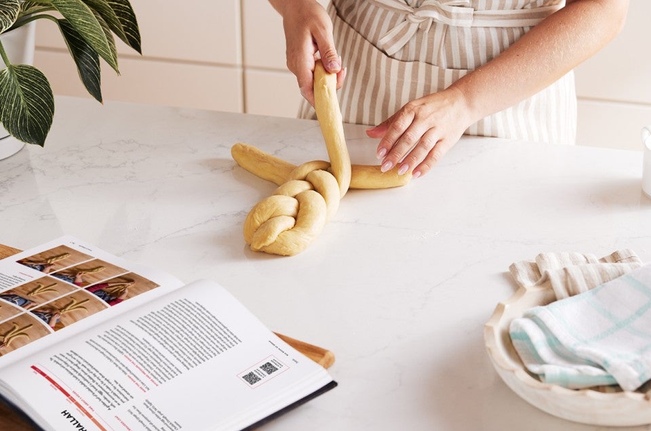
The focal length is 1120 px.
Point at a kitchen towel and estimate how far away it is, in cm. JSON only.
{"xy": [572, 270], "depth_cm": 140.1}
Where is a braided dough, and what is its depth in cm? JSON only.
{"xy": [306, 182], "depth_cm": 166.8}
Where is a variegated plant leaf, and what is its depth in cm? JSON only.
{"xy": [83, 59], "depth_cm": 174.5}
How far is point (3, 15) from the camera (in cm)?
161.8
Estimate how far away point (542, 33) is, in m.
1.795
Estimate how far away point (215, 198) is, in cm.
170.3
